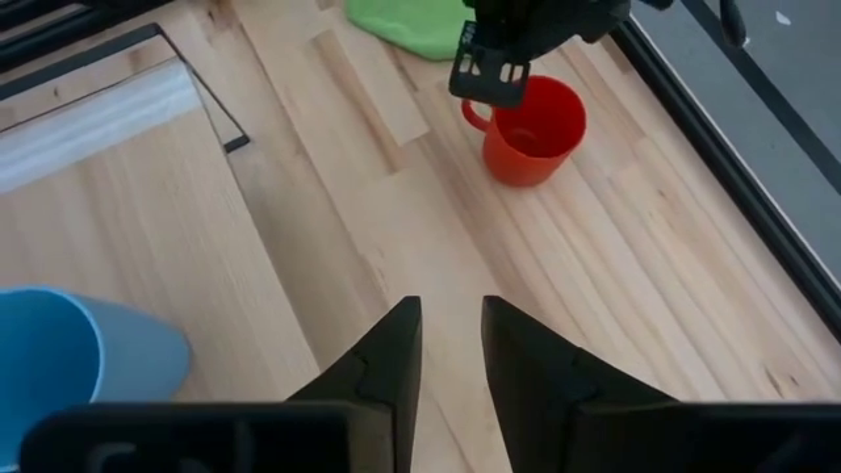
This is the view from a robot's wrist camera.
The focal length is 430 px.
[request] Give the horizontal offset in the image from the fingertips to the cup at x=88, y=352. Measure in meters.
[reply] Left: 0.218 m.
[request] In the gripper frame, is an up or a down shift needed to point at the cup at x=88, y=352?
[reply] Down.
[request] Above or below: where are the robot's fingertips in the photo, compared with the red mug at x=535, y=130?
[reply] Below.
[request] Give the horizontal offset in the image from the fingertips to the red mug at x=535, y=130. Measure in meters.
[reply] Right: 0.113 m.
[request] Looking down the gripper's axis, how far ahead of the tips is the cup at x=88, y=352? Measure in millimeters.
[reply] ~126 mm.
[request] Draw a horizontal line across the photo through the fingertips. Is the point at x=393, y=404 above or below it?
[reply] Below.
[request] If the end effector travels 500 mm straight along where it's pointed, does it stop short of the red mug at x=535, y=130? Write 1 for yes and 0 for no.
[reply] 0
